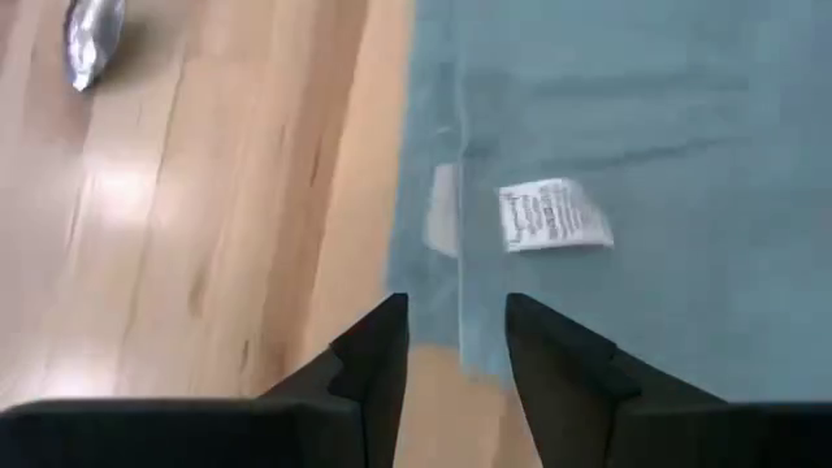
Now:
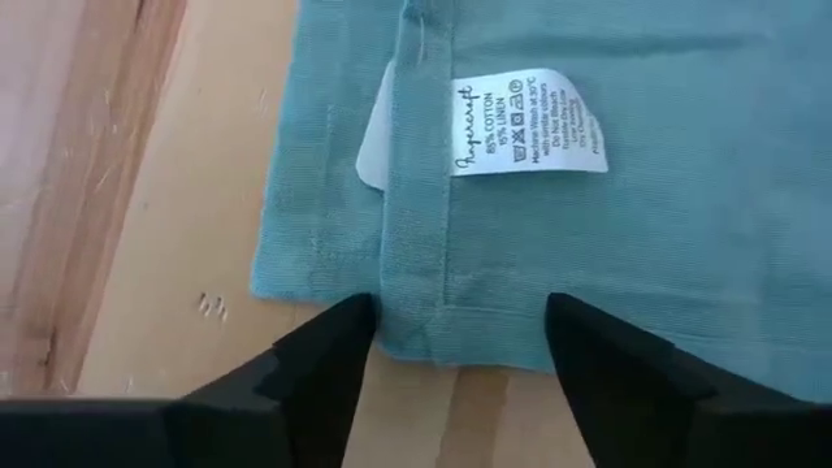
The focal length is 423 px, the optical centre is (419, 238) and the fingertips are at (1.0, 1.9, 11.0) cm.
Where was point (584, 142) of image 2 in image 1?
[596, 225]
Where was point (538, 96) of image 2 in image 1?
[561, 196]
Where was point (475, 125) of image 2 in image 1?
[518, 217]
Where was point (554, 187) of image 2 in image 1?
[580, 259]
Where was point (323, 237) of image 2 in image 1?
[423, 295]
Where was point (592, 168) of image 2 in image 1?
[602, 241]
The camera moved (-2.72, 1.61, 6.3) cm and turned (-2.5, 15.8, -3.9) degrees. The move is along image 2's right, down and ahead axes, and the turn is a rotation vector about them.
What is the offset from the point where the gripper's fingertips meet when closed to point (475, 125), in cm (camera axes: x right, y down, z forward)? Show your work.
Match in image 1: (518, 217)
Lens distortion: small
Corrected for the turn = (518, 217) rotated by (2.5, -15.8, 3.9) degrees = (402, 202)
Disparity in y = 202 − 125 = 77 px
Pixels from centre = 202 − 238 = -36 px
Depth = (focal length × move down − pixels from centre × move ahead) ÷ disparity = (423 × 1.61 − (-36) × 6.3) ÷ 77 = (681.03 − (-226.8)) ÷ 77 = 907.83 ÷ 77 = 11.8 cm
Right of the camera = (x − centre x) × depth ÷ focal length = (475 − 419) × 11.8 ÷ 423 = 1.6 cm
Down from the camera = (y − centre y) × depth ÷ focal length = (125 − 238) × 11.8 ÷ 423 = -3.2 cm
Offset = (right, down, depth) − fingertips = (1.6, -3.2, 11.8) − (1.0, 1.9, 11.0) = (0.6, -5.1, 0.8) cm
Between the fingers? no
